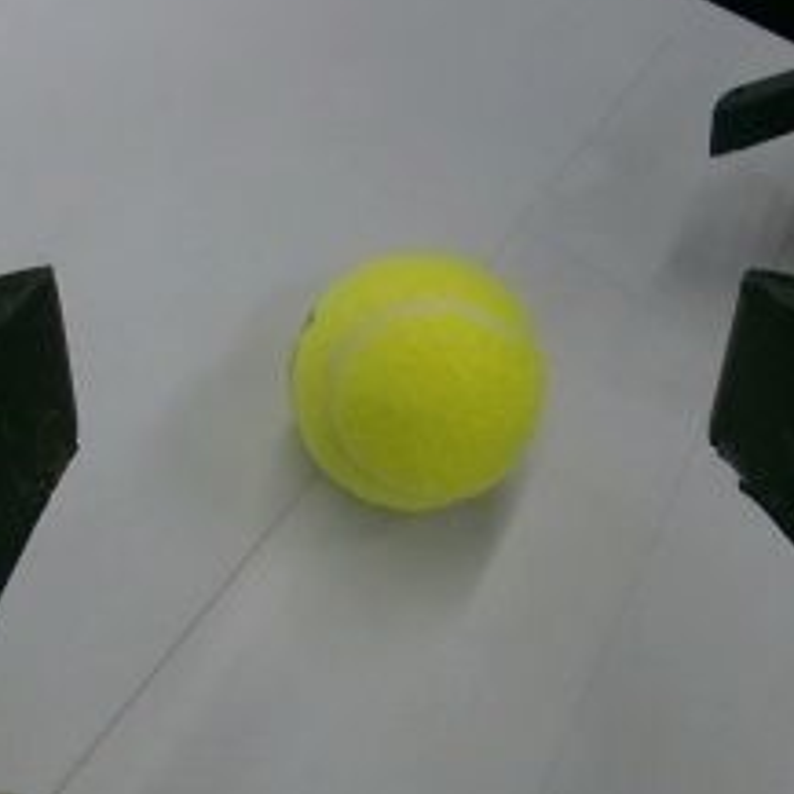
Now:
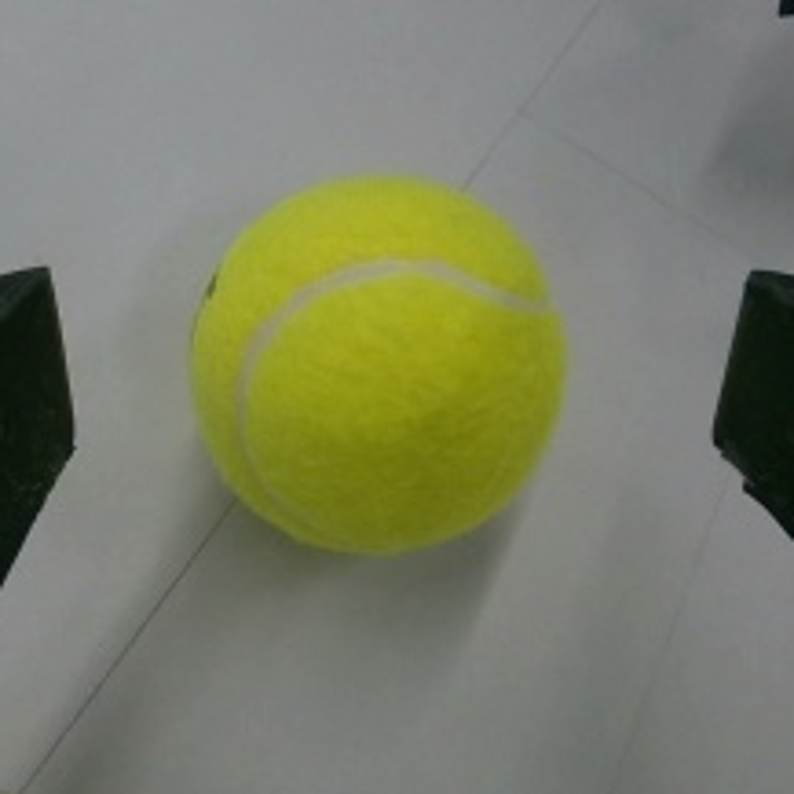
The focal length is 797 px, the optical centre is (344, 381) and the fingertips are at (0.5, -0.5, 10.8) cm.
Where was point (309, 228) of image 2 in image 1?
[378, 281]
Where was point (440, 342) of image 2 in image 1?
[461, 349]
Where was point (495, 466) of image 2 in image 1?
[497, 435]
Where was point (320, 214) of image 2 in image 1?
[385, 272]
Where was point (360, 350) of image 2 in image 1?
[412, 352]
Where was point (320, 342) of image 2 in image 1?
[386, 347]
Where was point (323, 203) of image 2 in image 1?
[387, 266]
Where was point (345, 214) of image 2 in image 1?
[401, 272]
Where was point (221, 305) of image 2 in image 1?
[319, 328]
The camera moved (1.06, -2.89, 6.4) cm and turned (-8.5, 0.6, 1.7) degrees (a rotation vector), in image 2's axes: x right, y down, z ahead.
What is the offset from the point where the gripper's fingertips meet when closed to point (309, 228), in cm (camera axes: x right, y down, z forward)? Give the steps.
Match in image 1: (378, 281)
Lens distortion: small
With the camera's turn undone = (378, 281) rotated by (8.5, -0.6, -1.7) degrees = (366, 157)
Disparity in y = 157 - 228 = -71 px
Pixels from centre = 157 - 381 = -224 px
Depth = (focal length * move down - pixels from centre * move ahead) / disparity = (797 * (-2.89) - (-224) * 6.4) / (-71) = (-2303.33 - (-1433.6)) / (-71) = -869.73 / (-71) = 12.2 cm
Right of the camera = (x - centre x) * depth / focal length = (309 - 344) * 12.2 / 797 = -0.5 cm
Down from the camera = (y - centre y) * depth / focal length = (228 - 381) * 12.2 / 797 = -2.3 cm
From the fingertips = (right, down, depth) - fingertips = (-0.5, -2.3, 12.2) - (0.5, -0.5, 10.8) = (-1.0, -1.8, 1.4) cm
Between the fingers? no
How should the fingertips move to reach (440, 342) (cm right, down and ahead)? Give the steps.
Match in image 1: (461, 349)
Lens distortion: small
With the camera's turn undone = (461, 349) rotated by (8.5, -0.6, -1.7) degrees = (452, 226)
Disparity in y = 226 - 342 = -116 px
Pixels from centre = 226 - 381 = -155 px
Depth = (focal length * move down - pixels from centre * move ahead) / disparity = (797 * (-2.89) - (-155) * 6.4) / (-116) = (-2303.33 - (-992)) / (-116) = -1311.33 / (-116) = 11.3 cm
Right of the camera = (x - centre x) * depth / focal length = (440 - 344) * 11.3 / 797 = 1.4 cm
Down from the camera = (y - centre y) * depth / focal length = (342 - 381) * 11.3 / 797 = -0.6 cm
From the fingertips = (right, down, depth) - fingertips = (1.4, -0.6, 11.3) - (0.5, -0.5, 10.8) = (0.9, -0.1, 0.5) cm
Between the fingers? maybe
